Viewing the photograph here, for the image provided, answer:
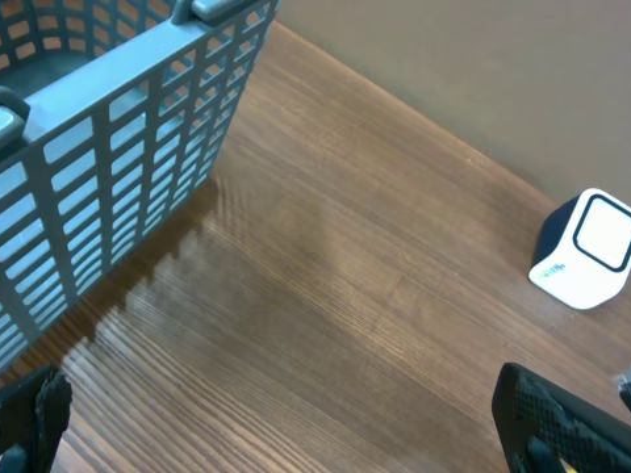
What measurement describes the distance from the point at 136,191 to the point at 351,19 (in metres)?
0.49

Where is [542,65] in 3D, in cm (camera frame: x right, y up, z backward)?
(29.0, 22.0, -56.8)

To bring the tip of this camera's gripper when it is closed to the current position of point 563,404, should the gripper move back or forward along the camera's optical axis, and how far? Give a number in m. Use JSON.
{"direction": "back", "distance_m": 0.018}

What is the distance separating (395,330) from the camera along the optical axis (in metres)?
0.46

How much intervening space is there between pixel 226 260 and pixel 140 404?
0.16 m

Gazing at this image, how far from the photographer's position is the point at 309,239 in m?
0.48

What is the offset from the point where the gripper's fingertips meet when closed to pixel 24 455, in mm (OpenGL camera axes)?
(-48, -9, 16)

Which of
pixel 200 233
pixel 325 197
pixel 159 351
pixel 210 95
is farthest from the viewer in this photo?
pixel 325 197

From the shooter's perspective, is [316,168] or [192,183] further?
[316,168]

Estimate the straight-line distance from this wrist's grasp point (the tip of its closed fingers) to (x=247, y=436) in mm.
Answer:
302

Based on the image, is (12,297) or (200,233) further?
(200,233)

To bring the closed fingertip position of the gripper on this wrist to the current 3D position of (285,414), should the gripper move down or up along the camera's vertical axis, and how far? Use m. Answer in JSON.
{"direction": "down", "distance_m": 0.125}

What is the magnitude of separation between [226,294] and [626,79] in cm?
53.7

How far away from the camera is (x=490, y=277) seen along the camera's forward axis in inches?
21.50

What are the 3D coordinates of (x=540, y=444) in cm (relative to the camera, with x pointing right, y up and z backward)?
(4.2, -3.9, -8.3)

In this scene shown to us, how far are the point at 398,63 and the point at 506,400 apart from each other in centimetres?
63.1

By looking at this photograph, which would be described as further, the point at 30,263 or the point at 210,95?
the point at 210,95

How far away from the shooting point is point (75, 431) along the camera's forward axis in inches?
12.45

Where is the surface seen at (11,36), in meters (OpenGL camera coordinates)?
(-0.297, 0.196, -0.390)

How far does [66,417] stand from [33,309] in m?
0.21

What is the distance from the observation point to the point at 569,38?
0.54 m

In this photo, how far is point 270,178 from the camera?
506 millimetres

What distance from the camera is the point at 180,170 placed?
12.83 inches

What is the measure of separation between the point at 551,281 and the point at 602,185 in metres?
0.20

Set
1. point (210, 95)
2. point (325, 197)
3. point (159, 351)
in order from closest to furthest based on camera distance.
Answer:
point (210, 95), point (159, 351), point (325, 197)

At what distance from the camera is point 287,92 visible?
1.941 ft

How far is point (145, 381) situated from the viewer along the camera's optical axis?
35.1cm
